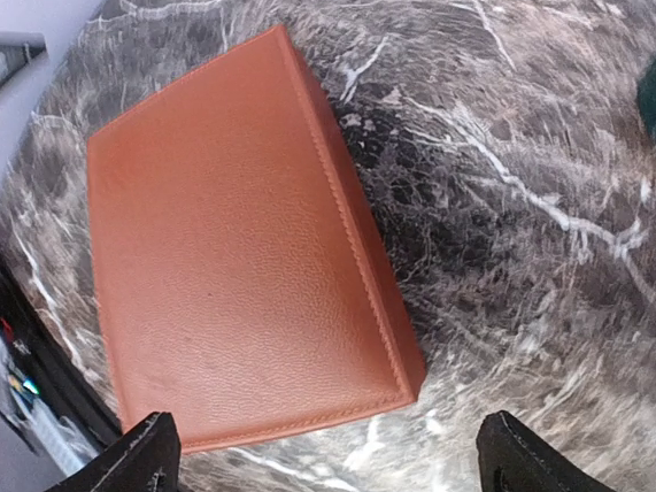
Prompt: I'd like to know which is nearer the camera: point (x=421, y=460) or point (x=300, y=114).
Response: Point (x=300, y=114)

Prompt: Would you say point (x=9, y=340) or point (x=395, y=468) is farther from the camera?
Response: Point (x=9, y=340)

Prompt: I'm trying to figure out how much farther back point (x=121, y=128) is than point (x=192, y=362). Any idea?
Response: 48 mm

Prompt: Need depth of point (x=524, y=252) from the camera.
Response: 233 mm

